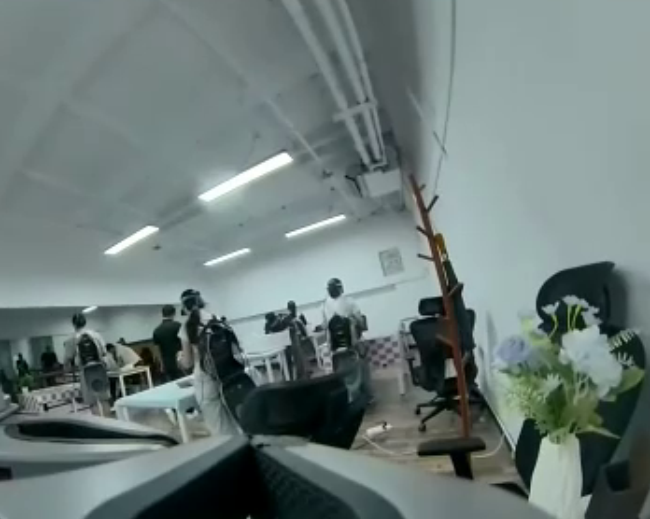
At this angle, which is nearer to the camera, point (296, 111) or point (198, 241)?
point (296, 111)

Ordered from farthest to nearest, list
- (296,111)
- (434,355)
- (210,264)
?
1. (210,264)
2. (296,111)
3. (434,355)

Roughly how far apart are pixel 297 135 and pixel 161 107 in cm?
148.7

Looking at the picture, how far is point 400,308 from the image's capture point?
535.1cm

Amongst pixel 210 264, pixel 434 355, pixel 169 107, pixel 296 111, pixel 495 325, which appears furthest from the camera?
pixel 210 264

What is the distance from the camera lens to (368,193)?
438.5 cm

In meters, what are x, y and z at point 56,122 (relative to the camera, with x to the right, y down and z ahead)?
(-2.670, -1.571, 1.977)

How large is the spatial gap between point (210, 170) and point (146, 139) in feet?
3.46

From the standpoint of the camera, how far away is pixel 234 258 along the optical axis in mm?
5227

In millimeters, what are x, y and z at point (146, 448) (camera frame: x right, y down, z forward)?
(-77, 86, 93)

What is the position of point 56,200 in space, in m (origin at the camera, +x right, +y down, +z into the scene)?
(-3.789, -0.994, 2.906)

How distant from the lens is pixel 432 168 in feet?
8.73

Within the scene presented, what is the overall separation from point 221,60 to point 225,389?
292.4cm

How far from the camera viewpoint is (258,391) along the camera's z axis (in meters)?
0.53

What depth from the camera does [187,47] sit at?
6.663 ft

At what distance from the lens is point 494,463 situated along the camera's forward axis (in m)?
1.50

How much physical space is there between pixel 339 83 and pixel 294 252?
3.55m

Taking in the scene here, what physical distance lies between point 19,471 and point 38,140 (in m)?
3.86

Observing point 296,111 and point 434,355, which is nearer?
point 434,355

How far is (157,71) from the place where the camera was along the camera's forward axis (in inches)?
83.20

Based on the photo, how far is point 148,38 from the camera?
1.79m

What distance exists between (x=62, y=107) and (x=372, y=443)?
171.67 inches

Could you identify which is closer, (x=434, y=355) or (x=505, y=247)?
(x=505, y=247)
